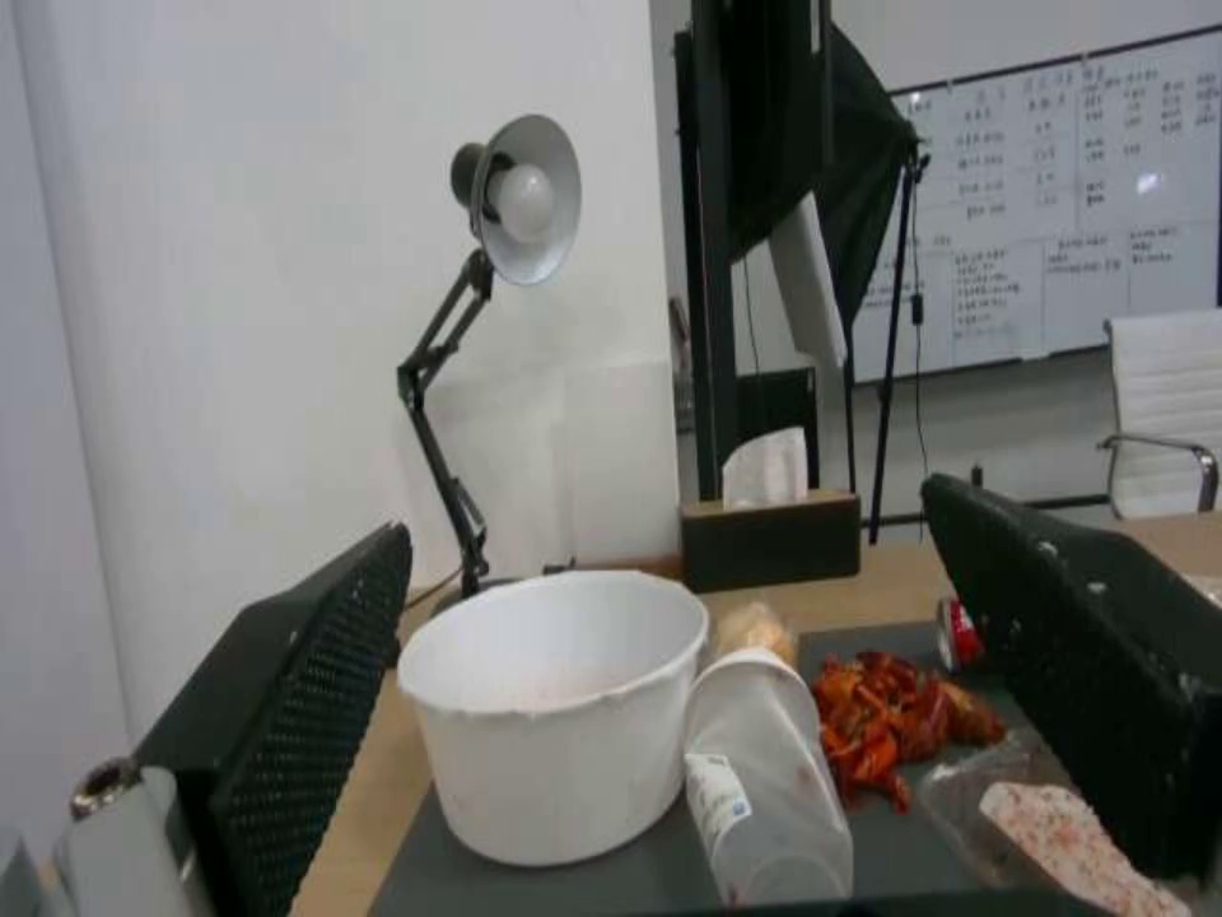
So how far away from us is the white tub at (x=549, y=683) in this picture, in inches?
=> 21.5in.
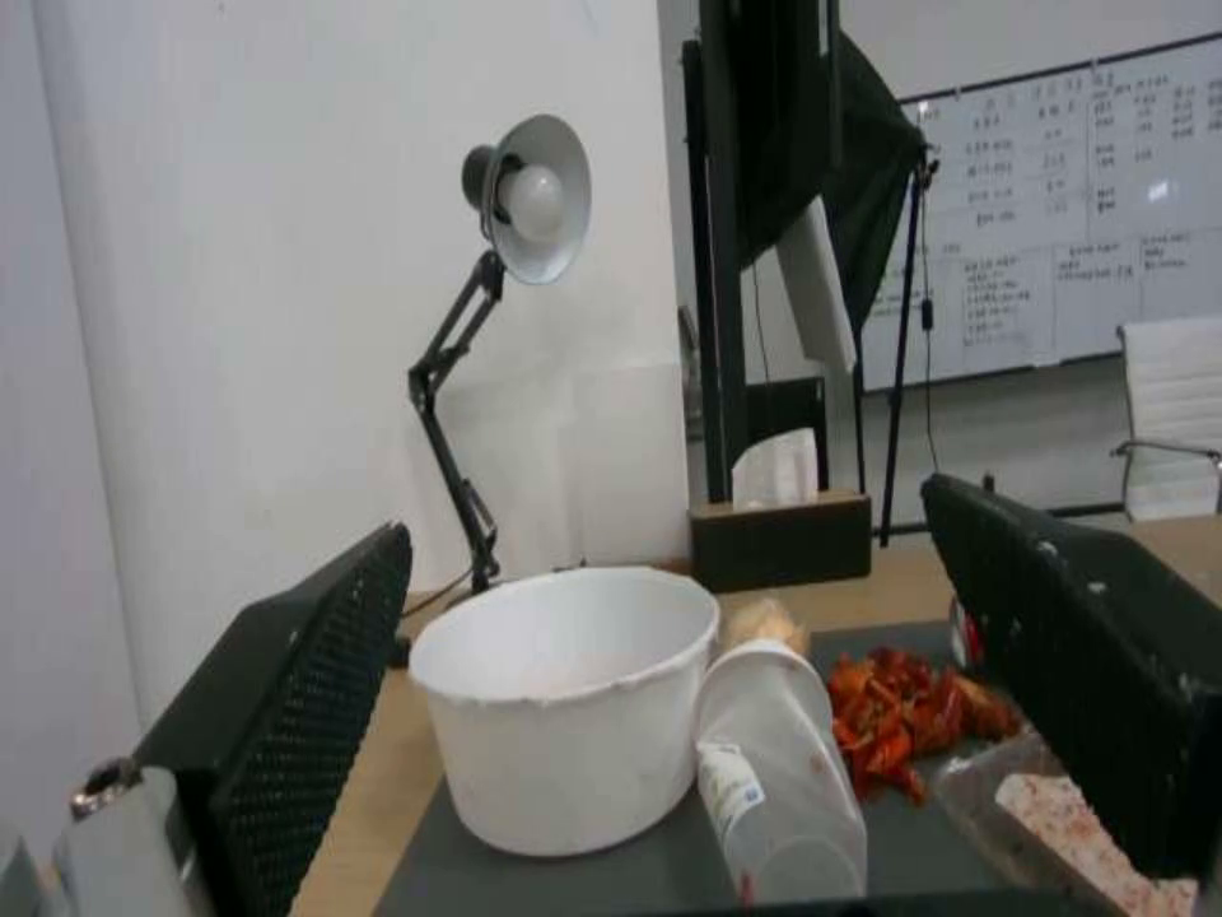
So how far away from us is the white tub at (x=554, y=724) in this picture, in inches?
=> 14.1in.
